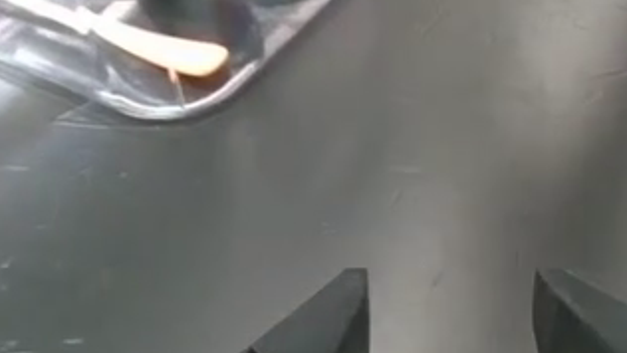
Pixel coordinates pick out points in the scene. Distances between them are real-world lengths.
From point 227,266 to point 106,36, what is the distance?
4.67 inches

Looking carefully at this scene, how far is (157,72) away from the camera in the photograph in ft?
0.781

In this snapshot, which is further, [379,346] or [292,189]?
[292,189]

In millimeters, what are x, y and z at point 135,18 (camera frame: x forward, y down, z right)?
(260, -61, -68)

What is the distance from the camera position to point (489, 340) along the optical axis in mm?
159

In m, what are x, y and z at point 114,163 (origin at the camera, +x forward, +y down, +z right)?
(0.212, -0.004, -0.062)

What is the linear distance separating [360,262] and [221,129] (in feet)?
0.233

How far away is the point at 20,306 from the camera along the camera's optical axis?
17.7 cm

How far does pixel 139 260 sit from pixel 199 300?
2.3 centimetres

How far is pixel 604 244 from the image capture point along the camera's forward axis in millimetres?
175

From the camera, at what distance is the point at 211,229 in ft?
0.625

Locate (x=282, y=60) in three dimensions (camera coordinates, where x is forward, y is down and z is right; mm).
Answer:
(242, -43, -11)

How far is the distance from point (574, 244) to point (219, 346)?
101mm

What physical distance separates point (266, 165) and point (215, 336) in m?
0.060

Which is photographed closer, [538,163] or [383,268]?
[383,268]

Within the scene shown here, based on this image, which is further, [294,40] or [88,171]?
[294,40]

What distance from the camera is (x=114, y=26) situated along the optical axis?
25.6 centimetres

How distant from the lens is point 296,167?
0.205 meters

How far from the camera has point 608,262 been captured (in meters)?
0.172

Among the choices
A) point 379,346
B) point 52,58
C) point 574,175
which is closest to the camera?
point 379,346

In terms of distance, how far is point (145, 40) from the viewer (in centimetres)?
24.9

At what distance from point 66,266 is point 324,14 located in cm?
13.8

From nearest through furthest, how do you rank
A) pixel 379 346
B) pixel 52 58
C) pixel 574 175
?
pixel 379 346, pixel 574 175, pixel 52 58
